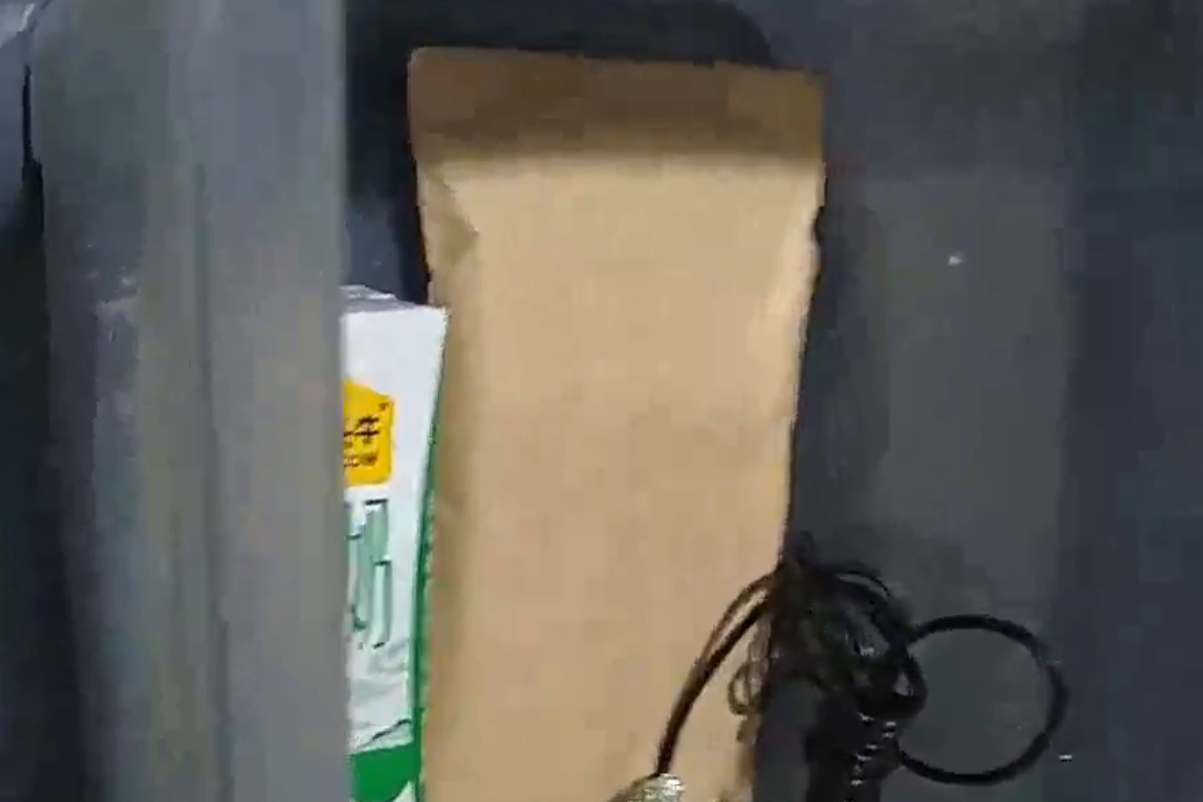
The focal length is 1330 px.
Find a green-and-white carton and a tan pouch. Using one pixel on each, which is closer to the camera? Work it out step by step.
Green-and-white carton: at (388, 340), depth ≈ 23.0 cm
Tan pouch: at (618, 218), depth ≈ 26.1 cm
Compare the depths: 23.0 < 26.1
Answer: green-and-white carton
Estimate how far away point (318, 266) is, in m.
0.082
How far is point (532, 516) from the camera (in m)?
0.267
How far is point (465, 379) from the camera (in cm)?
25.4
